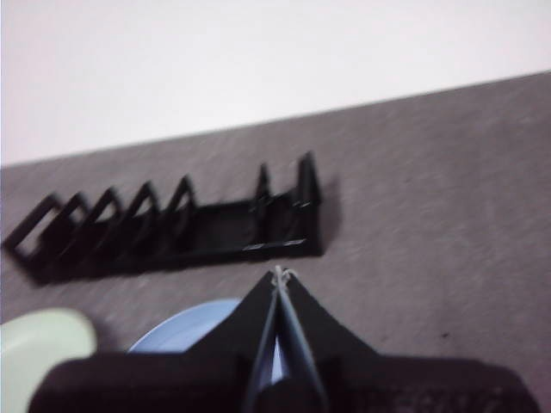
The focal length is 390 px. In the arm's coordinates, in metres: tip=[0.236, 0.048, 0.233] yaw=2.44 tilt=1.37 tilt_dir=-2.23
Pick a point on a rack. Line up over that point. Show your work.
Rack: at (173, 225)
Going straight down, the gripper lands: below the image
Offset right in the image ≈ -0.196 m
Offset up in the image ≈ 0.346 m
Image right, in the arm's axes = (cos(yaw), sin(yaw)) = (cos(2.44), sin(2.44)) = (-0.764, 0.645)
Image up, in the arm's axes = (-sin(yaw), cos(yaw)) = (-0.645, -0.764)
Move = offset right × image right + offset up × image up = -0.196 × (-0.764, 0.645) + 0.346 × (-0.645, -0.764) = (-0.073, -0.391) m
New position = tip + move = (0.236, 0.048) + (-0.073, -0.391) = (0.163, -0.343) m
Length of the move = √((-0.073)² + (-0.391)²) = 0.398 m
Lined up already (within 0.02 m)? 0.398 ≥ 0.02, so no
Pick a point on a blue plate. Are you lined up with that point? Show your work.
Blue plate: at (194, 327)
Going straight down, the gripper lands: below the image
Offset right in the image ≈ -0.135 m
Offset up in the image ≈ 0.170 m
Image right, in the arm's axes = (cos(yaw), sin(yaw)) = (cos(2.44), sin(2.44)) = (-0.764, 0.645)
Image up, in the arm's axes = (-sin(yaw), cos(yaw)) = (-0.645, -0.764)
Move = offset right × image right + offset up × image up = -0.135 × (-0.764, 0.645) + 0.170 × (-0.645, -0.764) = (-0.007, -0.217) m
New position = tip + move = (0.236, 0.048) + (-0.007, -0.217) = (0.229, -0.169) m
Length of the move = √((-0.007)² + (-0.217)²) = 0.217 m
Lined up (within 0.02 m)? 0.217 ≥ 0.02, so no
